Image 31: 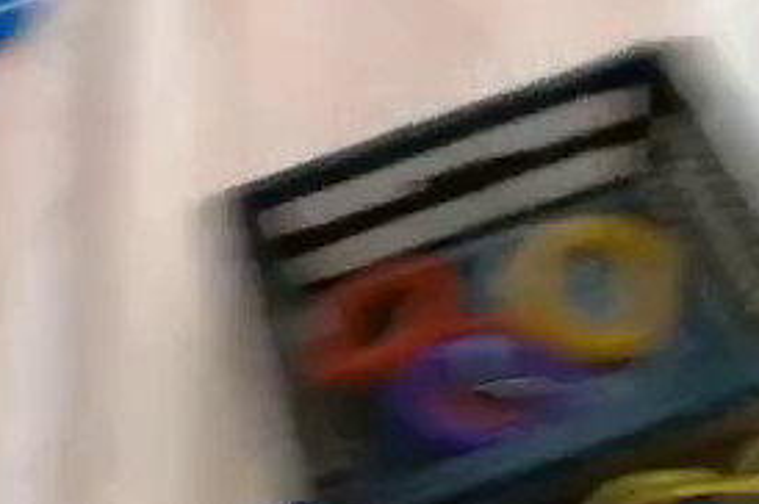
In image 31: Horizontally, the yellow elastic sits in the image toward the right.
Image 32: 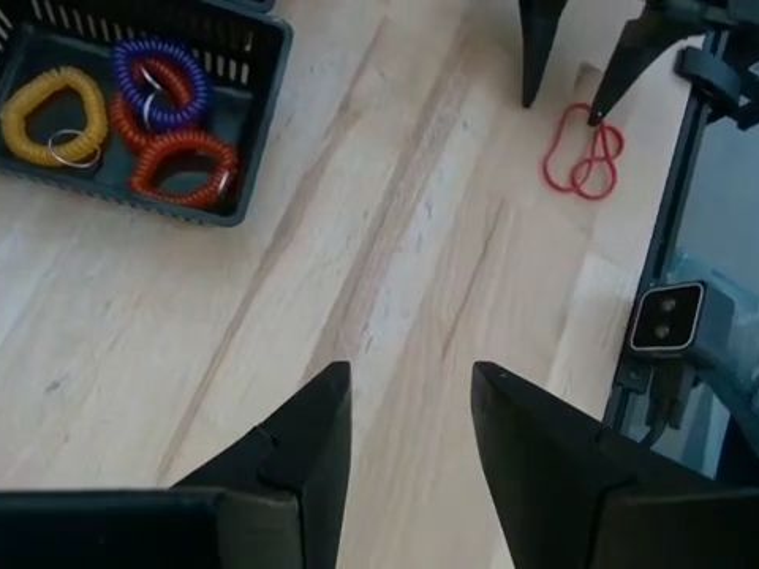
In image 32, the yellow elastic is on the left.
